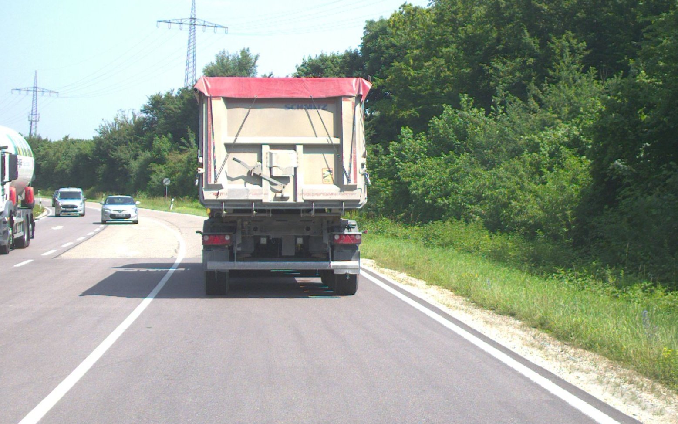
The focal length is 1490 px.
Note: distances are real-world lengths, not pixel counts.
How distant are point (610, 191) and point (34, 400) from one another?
28.2 meters

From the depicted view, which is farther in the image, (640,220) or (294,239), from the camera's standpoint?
(640,220)

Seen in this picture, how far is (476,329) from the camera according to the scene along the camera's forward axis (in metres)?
17.7

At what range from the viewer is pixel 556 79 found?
62184mm

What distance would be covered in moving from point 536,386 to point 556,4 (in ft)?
168

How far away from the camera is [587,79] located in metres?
51.2

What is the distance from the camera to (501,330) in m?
18.4

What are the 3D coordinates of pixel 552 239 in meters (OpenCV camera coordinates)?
(5.32, 0.69, 37.28)

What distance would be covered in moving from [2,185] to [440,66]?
30.5 m

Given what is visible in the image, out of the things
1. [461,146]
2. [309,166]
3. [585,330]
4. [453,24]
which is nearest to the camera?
[585,330]

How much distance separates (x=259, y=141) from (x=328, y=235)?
1835 mm

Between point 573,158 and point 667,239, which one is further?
point 573,158

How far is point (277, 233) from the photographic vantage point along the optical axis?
73.5ft

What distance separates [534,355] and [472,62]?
58929 millimetres

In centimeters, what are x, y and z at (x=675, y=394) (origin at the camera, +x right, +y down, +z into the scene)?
(281, 151, 1249)

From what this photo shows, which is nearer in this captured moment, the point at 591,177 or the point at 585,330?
the point at 585,330

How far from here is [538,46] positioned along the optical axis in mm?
63079

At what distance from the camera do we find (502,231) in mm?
43828

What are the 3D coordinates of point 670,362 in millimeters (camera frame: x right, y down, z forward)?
(3030, 1369, 13672)

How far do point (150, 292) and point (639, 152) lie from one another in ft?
48.3

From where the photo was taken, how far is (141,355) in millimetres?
14317

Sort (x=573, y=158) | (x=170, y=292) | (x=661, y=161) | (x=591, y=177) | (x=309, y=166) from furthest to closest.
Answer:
(x=573, y=158) > (x=591, y=177) > (x=661, y=161) > (x=170, y=292) > (x=309, y=166)

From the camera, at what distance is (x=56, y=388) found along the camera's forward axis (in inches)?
467
